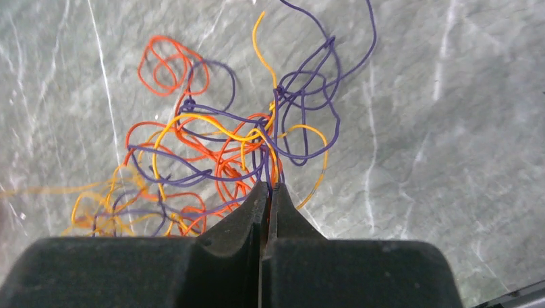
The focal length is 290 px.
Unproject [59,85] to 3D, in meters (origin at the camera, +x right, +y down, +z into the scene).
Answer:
(-0.211, -0.067, 0.293)

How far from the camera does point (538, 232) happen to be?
7.29 inches

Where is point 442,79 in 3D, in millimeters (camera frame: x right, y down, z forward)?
(116, -51, 194)

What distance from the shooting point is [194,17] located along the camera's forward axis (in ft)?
0.802

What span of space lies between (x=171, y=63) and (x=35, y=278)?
249 mm

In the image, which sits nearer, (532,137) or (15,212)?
(532,137)

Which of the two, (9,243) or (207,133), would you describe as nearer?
(207,133)

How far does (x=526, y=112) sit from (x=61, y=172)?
400 millimetres

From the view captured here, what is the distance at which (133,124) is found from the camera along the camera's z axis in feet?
0.888

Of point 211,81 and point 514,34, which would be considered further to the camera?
point 211,81

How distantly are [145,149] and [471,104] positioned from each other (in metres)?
0.260

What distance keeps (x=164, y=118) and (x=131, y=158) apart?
5.1cm

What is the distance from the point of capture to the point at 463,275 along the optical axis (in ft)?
0.657

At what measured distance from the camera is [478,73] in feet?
0.616

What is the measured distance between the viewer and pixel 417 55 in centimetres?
19.8

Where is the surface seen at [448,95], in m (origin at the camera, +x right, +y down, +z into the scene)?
(0.120, -0.040, 0.194)

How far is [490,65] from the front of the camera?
18.6 cm

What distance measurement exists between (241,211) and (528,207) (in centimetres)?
19.9

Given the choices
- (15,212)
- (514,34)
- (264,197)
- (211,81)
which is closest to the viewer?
(264,197)

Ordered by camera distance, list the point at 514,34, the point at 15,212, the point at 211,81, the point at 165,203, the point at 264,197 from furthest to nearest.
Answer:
the point at 15,212 > the point at 165,203 > the point at 211,81 > the point at 514,34 > the point at 264,197

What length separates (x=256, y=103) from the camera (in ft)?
0.770

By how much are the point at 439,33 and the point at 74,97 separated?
1.056 ft

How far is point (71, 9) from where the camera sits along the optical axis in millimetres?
281
